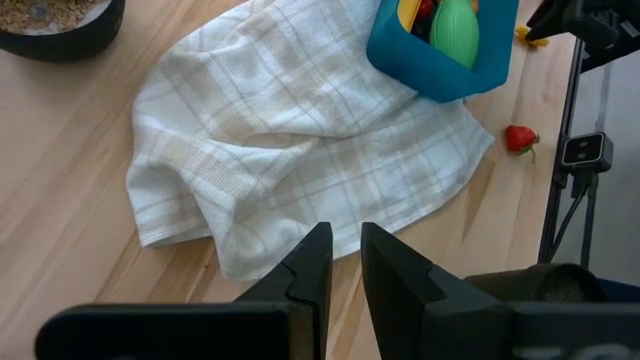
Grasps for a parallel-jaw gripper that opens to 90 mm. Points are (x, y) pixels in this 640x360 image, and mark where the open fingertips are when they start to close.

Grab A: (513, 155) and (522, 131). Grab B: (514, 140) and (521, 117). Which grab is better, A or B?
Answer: A

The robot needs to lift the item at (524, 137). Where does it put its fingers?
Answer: [[499, 125], [533, 155]]

